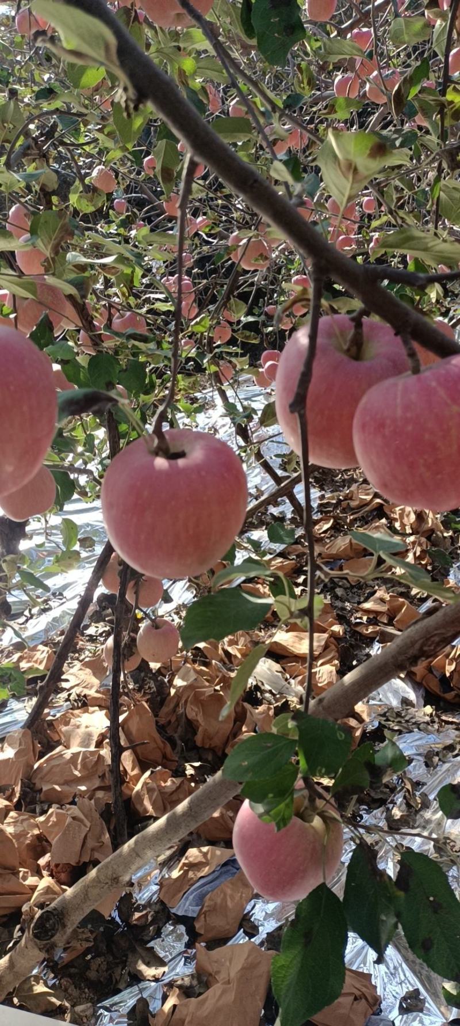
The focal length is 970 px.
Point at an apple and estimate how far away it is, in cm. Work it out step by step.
Position in the image: (174, 504)
Opposite edges: (121, 555), (230, 448)
Apparent span = sqrt((230 - 121)^2 + (555 - 448)^2) = 153 px
True span ≈ 8.1 cm
Distance = focal length * true span / apparent span = 970 * 8.1 / 153 = 51.4 cm
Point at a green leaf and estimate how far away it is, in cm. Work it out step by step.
Position in the image: (370, 900)
Opposite edges: (359, 844), (380, 960)
Apparent span = sqrt((380 - 359)^2 + (960 - 844)^2) = 118 px
True span ≈ 8.0 cm
Distance = focal length * true span / apparent span = 970 * 8.0 / 118 = 65.8 cm
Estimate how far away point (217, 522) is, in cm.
51.4
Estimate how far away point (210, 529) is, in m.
0.511
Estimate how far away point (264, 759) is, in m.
0.594
